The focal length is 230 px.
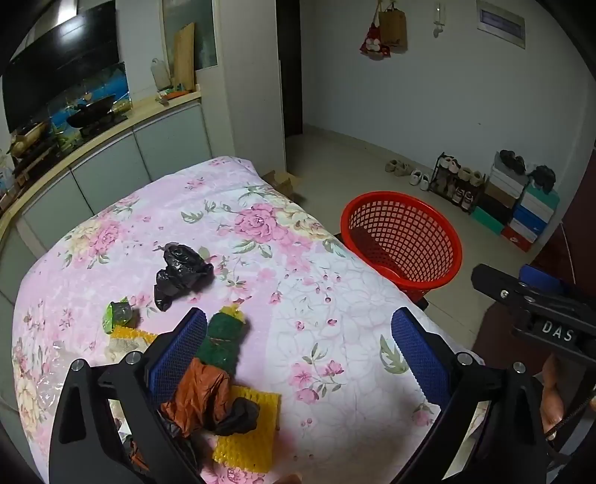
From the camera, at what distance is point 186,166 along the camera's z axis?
1114 millimetres

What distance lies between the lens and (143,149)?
86.8 cm

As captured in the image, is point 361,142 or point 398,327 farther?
point 361,142

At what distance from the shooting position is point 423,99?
4.361ft

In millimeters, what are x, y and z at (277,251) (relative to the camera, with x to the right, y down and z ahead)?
(-24, 6, 284)

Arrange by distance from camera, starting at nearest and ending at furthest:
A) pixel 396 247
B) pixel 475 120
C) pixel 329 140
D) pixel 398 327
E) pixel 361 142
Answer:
pixel 398 327
pixel 396 247
pixel 475 120
pixel 361 142
pixel 329 140

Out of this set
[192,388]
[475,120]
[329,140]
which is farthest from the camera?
[329,140]

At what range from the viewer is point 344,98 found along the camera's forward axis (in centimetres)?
183.6

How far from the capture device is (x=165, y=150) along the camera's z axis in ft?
3.163

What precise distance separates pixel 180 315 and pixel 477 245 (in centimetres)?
162.0

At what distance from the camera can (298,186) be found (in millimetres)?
1597

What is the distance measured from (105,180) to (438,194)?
2.168 m

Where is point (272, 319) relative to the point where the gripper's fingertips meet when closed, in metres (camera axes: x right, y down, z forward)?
(-0.025, 0.038, 0.094)

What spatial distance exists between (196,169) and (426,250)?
1.666 ft

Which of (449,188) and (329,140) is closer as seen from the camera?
(449,188)

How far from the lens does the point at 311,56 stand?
1686 millimetres

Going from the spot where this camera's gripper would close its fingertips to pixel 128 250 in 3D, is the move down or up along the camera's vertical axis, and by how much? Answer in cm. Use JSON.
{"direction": "up", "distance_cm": 2.9}

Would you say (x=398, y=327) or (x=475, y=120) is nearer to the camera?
(x=398, y=327)

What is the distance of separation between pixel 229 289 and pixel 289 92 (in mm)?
2380

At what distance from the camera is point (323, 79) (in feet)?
5.970

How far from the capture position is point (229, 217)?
1.080ft

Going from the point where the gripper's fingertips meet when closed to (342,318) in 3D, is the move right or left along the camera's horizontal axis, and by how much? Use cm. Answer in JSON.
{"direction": "right", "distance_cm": 4.5}

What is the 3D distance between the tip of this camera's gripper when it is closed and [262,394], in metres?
0.096

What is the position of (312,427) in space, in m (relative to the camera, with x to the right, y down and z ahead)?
(0.013, 0.153, 0.150)

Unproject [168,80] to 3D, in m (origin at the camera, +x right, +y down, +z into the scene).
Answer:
(-0.832, -1.082, 1.015)

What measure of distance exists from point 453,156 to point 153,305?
2037 mm

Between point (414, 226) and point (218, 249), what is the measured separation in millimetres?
356
